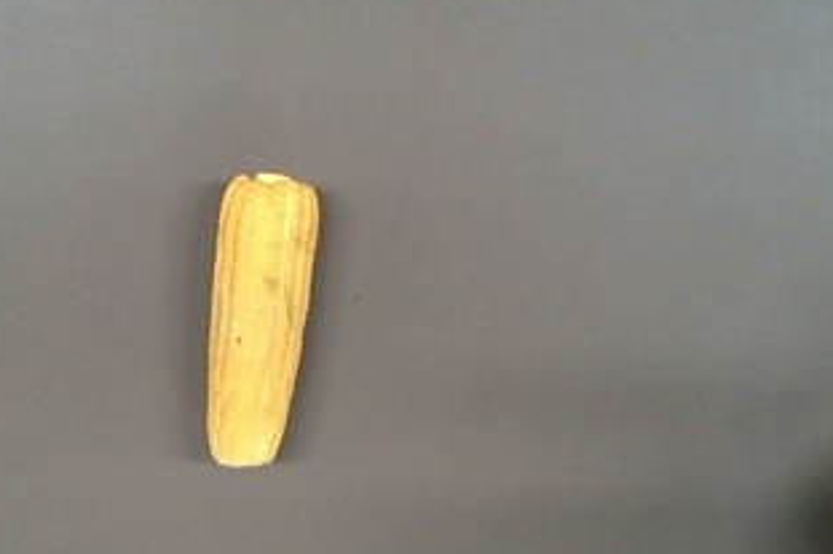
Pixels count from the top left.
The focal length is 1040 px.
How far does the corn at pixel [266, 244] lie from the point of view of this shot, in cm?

About 52.3cm.

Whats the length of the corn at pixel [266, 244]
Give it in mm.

About 154mm, I think.

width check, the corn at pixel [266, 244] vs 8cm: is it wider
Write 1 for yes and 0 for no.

0

